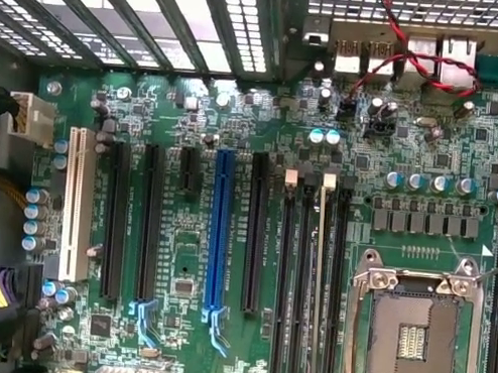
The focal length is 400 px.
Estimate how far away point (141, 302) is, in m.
0.223
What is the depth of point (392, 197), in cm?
22.9
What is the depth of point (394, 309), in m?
0.228
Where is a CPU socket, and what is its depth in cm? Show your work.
Location: (416, 340)
Edges: (345, 337), (478, 347)
Size in pixels = √((478 - 345)² + (347 - 337)²) = 133 px
True size ≈ 7.8 cm
Distance = focal length · true size / size in pixels = 400 · 7.8 / 133 = 23.5 cm
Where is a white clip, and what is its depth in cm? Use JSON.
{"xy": [330, 179], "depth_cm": 21.1}
